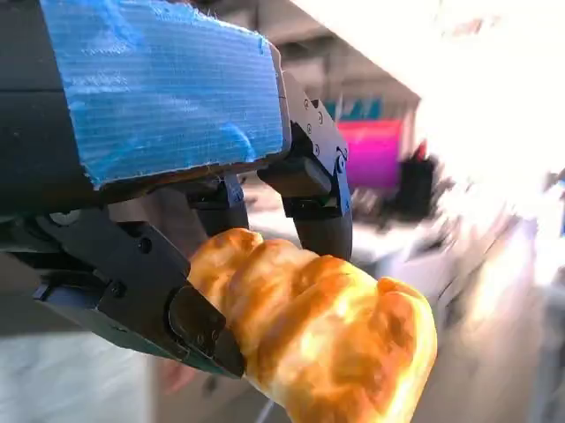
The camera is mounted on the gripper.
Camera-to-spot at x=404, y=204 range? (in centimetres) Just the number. 141
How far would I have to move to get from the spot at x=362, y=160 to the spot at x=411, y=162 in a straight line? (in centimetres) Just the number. 19
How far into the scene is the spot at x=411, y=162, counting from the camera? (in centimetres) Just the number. 138
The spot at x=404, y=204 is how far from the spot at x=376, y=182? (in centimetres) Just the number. 14
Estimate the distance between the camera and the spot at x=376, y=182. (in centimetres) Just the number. 143
